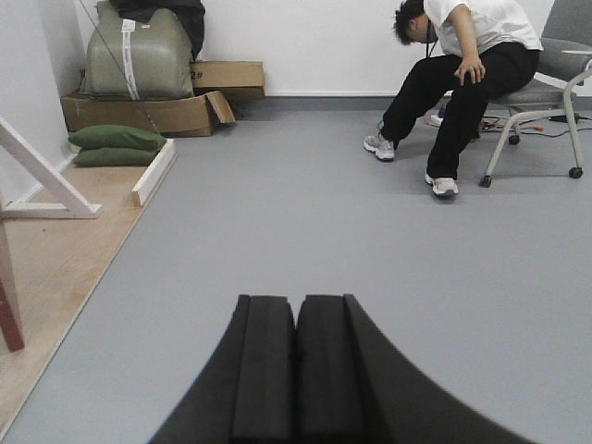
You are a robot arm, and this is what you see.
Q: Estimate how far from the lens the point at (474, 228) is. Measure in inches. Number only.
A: 75.8
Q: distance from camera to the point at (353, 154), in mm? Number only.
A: 2656
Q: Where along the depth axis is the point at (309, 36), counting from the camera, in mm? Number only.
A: 3135
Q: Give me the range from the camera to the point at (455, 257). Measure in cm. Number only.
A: 173.6
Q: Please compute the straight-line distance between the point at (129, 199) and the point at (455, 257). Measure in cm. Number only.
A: 145.0
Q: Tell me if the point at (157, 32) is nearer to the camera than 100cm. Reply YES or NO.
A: NO
